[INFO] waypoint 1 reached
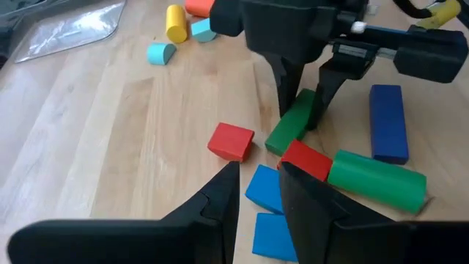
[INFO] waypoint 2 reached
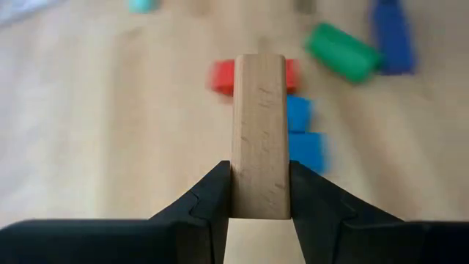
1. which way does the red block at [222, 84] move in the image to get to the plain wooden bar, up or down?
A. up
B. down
B.
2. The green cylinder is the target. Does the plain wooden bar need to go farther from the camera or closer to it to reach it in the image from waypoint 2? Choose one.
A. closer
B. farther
B.
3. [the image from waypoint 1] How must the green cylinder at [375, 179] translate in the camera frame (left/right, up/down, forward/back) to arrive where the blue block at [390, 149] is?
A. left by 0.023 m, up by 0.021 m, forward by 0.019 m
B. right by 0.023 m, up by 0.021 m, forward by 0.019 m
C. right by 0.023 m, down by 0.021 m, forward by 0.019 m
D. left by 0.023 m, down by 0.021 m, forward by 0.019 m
B.
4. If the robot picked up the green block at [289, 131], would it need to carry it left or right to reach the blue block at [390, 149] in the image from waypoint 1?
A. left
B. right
B.
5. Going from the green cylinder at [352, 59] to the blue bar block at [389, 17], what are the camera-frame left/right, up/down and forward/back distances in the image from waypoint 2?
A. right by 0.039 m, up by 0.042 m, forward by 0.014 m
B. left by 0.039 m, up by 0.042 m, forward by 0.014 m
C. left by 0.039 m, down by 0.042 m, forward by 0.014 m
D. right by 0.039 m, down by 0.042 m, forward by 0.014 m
A.
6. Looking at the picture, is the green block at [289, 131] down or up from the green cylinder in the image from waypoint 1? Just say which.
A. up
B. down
A.
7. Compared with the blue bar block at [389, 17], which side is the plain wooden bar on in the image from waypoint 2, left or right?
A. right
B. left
B.
